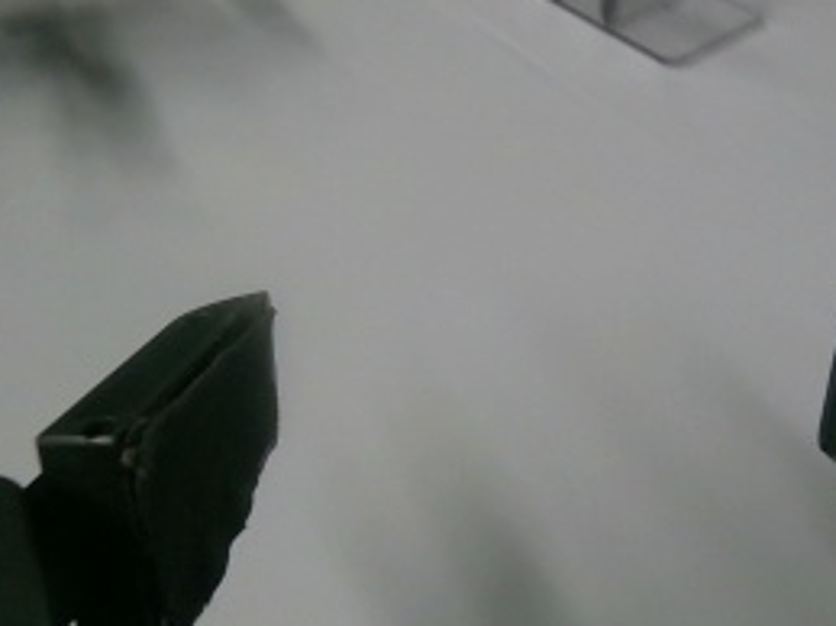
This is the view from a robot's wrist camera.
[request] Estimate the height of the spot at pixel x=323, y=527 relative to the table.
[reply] 0.0 centimeters
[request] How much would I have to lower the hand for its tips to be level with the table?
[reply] 8.1 centimeters
